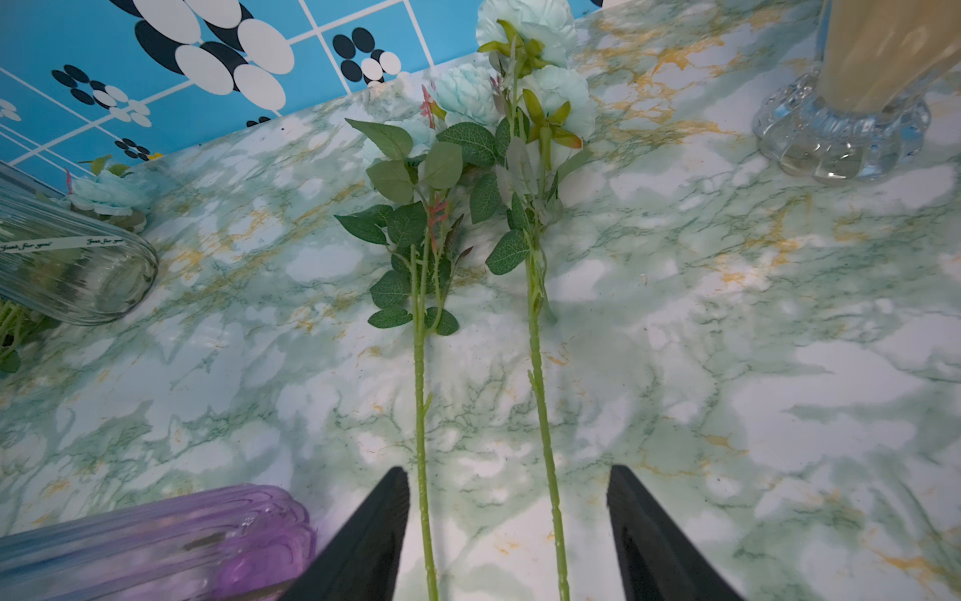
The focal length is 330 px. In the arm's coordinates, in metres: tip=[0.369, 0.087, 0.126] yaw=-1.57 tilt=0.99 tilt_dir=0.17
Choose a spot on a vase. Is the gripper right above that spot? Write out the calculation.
Vase: at (839, 126)
Going straight down, the gripper lands at: (549, 489)
Offset right in the image ≈ 0.206 m
Offset up in the image ≈ 0.198 m
Image right, in the arm's axes = (cos(yaw), sin(yaw)) = (cos(-1.57), sin(-1.57)) = (0.001, -1.000)
Image up, in the arm's axes = (-sin(yaw), cos(yaw)) = (1.000, 0.001)
Move = offset right × image right + offset up × image up = 0.206 × (0.001, -1.000) + 0.198 × (1.000, 0.001) = (0.198, -0.206) m
Goal = tip + move = (0.369, 0.087) + (0.198, -0.206) = (0.567, -0.119) m
Length of the move = √(0.198² + (-0.206)²) = 0.286 m
Lined up (within 0.02 m)? 0.286 ≥ 0.02, so no
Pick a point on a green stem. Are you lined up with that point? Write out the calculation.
Green stem: at (535, 299)
Going straight down, the gripper lands at: (549, 489)
Offset right in the image ≈ 0.001 m
Offset up in the image ≈ 0.101 m
Image right, in the arm's axes = (cos(yaw), sin(yaw)) = (cos(-1.57), sin(-1.57)) = (0.001, -1.000)
Image up, in the arm's axes = (-sin(yaw), cos(yaw)) = (1.000, 0.001)
Move = offset right × image right + offset up × image up = 0.001 × (0.001, -1.000) + 0.101 × (1.000, 0.001) = (0.101, -0.001) m
Goal = tip + move = (0.369, 0.087) + (0.101, -0.001) = (0.470, 0.086) m
Length of the move = √(0.101² + (-0.001)²) = 0.101 m
Lined up (within 0.02 m)? 0.101 ≥ 0.02, so no
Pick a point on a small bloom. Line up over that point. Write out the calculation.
Small bloom: at (465, 92)
Going straight down, the gripper lands at: (549, 489)
Offset right in the image ≈ -0.044 m
Offset up in the image ≈ 0.263 m
Image right, in the arm's axes = (cos(yaw), sin(yaw)) = (cos(-1.57), sin(-1.57)) = (0.001, -1.000)
Image up, in the arm's axes = (-sin(yaw), cos(yaw)) = (1.000, 0.001)
Move = offset right × image right + offset up × image up = -0.044 × (0.001, -1.000) + 0.263 × (1.000, 0.001) = (0.263, 0.044) m
Goal = tip + move = (0.369, 0.087) + (0.263, 0.044) = (0.632, 0.131) m
Length of the move = √(0.263² + 0.044²) = 0.267 m
Lined up to begin with (within 0.02 m)? 0.267 ≥ 0.02, so no
